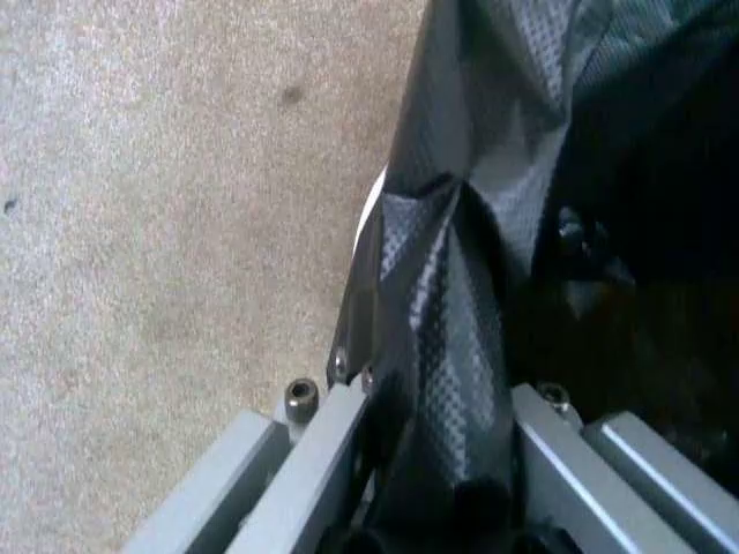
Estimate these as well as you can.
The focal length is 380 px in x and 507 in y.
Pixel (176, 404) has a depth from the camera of 31.9 centimetres.
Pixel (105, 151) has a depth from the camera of 29.4 centimetres.
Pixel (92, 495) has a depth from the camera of 30.7 centimetres.
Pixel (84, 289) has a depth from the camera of 29.6 centimetres.
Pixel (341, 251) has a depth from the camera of 34.8 centimetres.
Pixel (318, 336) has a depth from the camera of 34.7 centimetres.
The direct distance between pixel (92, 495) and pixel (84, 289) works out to 12.9 centimetres.
